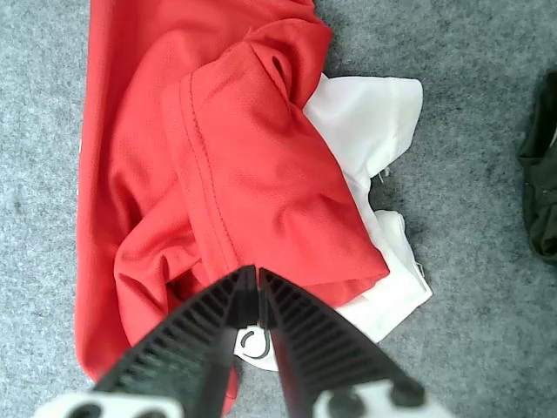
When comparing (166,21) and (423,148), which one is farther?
(423,148)

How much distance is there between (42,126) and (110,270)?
4.94 inches

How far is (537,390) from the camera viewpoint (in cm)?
24.3

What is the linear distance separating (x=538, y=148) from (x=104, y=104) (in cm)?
23.1

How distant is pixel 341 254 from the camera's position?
0.590 ft

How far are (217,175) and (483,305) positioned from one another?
18.0 centimetres

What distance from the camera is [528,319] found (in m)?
0.237

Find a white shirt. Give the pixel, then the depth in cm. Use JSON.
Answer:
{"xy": [374, 112], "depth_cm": 20.3}

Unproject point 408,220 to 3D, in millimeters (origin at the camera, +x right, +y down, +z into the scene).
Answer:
(79, 7, 237)

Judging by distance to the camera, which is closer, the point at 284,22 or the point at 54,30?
the point at 284,22

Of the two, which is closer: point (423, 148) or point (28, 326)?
point (423, 148)

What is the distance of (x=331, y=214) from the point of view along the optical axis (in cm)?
18.2

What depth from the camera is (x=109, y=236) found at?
19.4 cm

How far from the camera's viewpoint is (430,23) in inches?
8.59

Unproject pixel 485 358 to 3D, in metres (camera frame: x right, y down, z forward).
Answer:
(0.129, 0.092, 0.244)

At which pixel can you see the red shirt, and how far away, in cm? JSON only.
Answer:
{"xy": [173, 175], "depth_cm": 19.3}

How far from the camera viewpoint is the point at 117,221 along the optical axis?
199 millimetres

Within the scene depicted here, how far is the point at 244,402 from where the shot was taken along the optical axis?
270 millimetres

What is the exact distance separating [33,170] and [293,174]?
0.191 metres
